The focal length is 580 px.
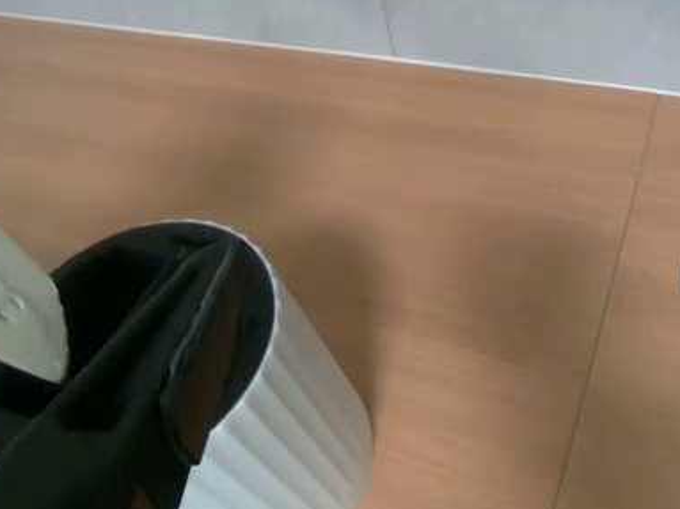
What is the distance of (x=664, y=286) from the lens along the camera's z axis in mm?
462

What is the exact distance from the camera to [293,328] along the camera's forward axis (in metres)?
0.302

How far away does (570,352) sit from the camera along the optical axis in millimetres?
449

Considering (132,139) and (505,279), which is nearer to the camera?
(505,279)

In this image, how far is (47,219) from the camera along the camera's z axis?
0.730 metres

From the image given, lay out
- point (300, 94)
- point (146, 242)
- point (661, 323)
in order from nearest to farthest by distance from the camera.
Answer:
1. point (146, 242)
2. point (661, 323)
3. point (300, 94)

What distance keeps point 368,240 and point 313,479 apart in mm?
279

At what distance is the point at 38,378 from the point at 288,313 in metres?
0.124

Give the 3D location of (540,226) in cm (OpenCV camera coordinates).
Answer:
(19.1, -2.7, 53.6)

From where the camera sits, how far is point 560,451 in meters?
0.403

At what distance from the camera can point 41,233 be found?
2.346 feet

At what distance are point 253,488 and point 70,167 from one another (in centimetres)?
60.8

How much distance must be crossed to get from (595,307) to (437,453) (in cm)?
18.1

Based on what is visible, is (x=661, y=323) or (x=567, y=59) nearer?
(x=661, y=323)

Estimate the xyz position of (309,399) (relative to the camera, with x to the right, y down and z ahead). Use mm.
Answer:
(-16, 80, 322)

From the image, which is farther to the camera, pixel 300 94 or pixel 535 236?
pixel 300 94

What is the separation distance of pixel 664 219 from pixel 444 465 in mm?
305

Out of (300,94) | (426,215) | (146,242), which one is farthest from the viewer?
(300,94)

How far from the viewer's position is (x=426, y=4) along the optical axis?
0.649 metres

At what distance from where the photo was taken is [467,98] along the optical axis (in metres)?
0.663

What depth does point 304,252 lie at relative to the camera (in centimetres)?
59.1

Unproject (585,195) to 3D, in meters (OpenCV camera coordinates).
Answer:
(0.240, -0.058, 0.546)

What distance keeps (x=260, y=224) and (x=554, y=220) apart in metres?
0.302
